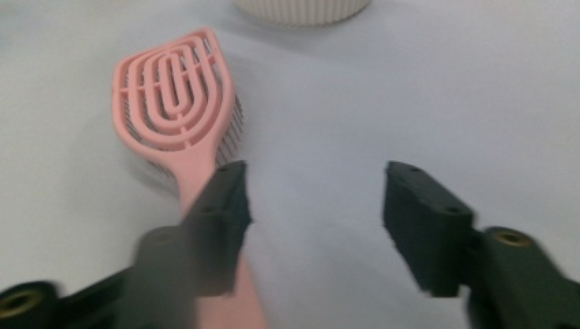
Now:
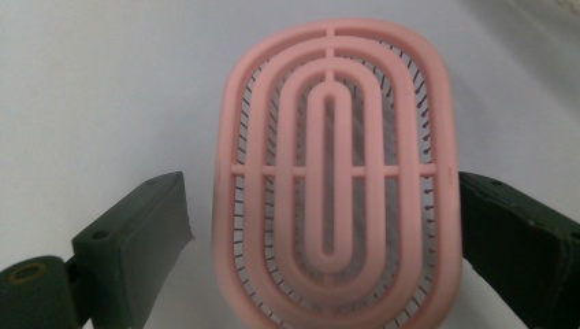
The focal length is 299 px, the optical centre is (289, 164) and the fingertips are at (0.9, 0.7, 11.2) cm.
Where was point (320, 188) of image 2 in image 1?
[168, 85]
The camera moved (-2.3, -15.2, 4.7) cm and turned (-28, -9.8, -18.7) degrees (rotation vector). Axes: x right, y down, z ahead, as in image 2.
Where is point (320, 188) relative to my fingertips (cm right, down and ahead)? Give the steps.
Same point in image 1: (168, 85)
Lens distortion: small
With the camera's turn undone = (168, 85) rotated by (28, 9.8, 18.7) degrees = (262, -141)
Shift in y = -141 - 188 = -329 px
Pixels from centre = -141 - 164 = -305 px
Depth = (focal length * move down - pixels from centre * move ahead) / shift = (299 * (-15.2) - (-305) * 4.7) / (-329) = (-4544.8 - (-1433.5)) / (-329) = -3111.3 / (-329) = 9.5 cm
Right of the camera = (x - centre x) * depth / focal length = (320 - 289) * 9.5 / 299 = 1.0 cm
Down from the camera = (y - centre y) * depth / focal length = (188 - 164) * 9.5 / 299 = 0.8 cm
From the fingertips = (right, down, depth) - fingertips = (1.0, 0.8, 9.5) - (0.9, 0.7, 11.2) = (0.1, 0.1, -1.7) cm
Between the fingers? yes
